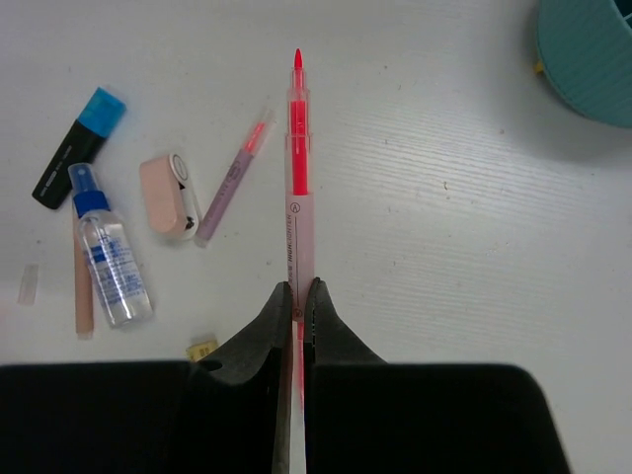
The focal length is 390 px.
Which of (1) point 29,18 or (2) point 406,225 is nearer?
(2) point 406,225

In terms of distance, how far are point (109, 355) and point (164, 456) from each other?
332mm

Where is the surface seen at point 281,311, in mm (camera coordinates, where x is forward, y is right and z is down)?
(109, -10, 20)

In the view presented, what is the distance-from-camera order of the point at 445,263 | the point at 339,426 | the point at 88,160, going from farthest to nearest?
1. the point at 88,160
2. the point at 445,263
3. the point at 339,426

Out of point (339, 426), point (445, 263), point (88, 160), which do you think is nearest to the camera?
point (339, 426)

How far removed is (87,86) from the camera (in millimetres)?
323

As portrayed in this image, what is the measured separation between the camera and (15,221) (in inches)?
12.74

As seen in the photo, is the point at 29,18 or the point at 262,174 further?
the point at 29,18

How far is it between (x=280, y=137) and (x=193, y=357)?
7.23 inches

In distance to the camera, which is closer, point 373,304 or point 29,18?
point 373,304

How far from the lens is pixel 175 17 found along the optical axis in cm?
31.8

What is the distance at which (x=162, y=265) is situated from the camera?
31.1cm

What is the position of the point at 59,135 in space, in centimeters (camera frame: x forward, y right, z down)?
(32.3, -21.6, -8.7)

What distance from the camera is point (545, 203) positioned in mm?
288

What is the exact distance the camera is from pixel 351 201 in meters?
0.300

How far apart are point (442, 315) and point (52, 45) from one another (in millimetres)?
388

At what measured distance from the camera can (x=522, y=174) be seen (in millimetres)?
290

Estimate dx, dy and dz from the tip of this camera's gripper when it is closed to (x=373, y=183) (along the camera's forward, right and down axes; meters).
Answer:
(0.150, 0.048, -0.062)

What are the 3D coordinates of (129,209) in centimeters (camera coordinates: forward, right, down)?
(31.5, -15.3, -2.4)

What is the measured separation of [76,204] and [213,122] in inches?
4.82

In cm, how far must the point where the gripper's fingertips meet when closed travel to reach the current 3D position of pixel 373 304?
15.7

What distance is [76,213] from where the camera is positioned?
31.2 cm

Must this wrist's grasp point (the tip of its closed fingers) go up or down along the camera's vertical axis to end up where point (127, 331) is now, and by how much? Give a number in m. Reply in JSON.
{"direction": "down", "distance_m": 0.054}

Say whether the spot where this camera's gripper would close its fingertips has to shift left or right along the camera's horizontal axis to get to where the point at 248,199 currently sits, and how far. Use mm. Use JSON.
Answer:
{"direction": "left", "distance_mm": 49}

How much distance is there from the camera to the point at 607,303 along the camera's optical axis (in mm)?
282

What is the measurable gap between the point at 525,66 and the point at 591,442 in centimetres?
28.2

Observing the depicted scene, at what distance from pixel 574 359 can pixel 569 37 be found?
0.220 m
